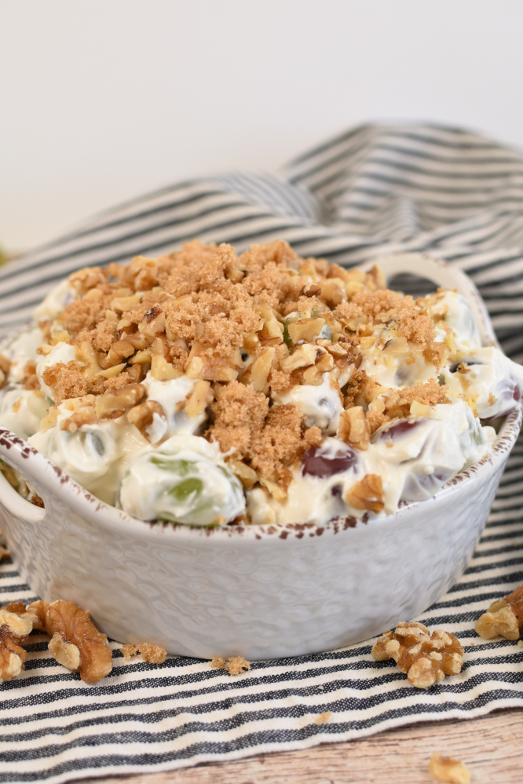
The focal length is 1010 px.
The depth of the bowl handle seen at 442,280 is 36.6 cm.
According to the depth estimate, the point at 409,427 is 26.3 cm from the camera.
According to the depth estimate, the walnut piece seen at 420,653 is 27.9 cm from the camera.
